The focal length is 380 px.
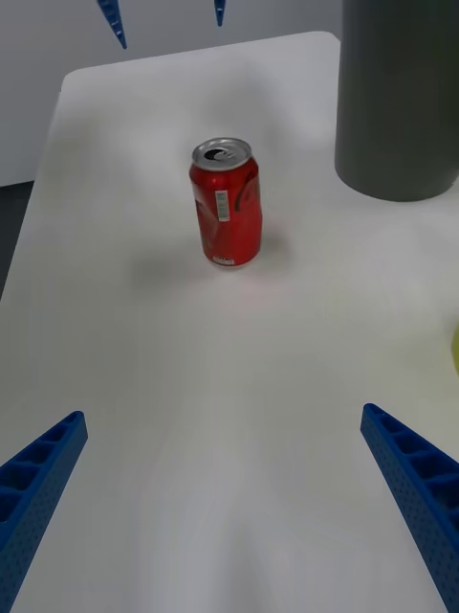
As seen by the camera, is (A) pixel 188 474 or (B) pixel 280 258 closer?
(A) pixel 188 474

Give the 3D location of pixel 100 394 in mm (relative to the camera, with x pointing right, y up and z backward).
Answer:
(-111, -76, -336)

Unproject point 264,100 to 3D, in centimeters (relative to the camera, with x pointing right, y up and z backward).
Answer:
(7.2, 38.8, -69.2)

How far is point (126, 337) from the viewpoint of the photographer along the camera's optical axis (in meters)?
0.373

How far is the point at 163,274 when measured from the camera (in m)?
0.425

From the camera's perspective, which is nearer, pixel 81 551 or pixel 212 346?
pixel 81 551

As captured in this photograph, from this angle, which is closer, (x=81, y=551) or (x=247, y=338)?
(x=81, y=551)

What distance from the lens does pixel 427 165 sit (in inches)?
17.12

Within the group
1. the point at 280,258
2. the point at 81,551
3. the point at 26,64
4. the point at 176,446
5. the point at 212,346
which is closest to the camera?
the point at 81,551

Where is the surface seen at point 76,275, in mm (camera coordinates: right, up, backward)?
(-169, 39, -425)

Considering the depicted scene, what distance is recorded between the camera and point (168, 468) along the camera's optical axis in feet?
0.973

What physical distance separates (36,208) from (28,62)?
1.076 metres

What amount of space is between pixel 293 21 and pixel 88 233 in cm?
116.2

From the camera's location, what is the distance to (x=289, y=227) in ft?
1.543

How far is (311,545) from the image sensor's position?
0.264m

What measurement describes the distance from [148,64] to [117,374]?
2.445 ft

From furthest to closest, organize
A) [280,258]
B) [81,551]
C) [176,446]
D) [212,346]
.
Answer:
[280,258] > [212,346] > [176,446] > [81,551]

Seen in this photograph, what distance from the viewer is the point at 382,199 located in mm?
491

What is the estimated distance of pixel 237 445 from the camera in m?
0.308

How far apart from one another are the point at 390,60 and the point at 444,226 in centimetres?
19.4

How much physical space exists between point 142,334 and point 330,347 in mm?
185

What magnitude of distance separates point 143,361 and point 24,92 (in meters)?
1.411

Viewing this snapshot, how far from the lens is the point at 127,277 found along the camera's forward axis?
0.422 metres
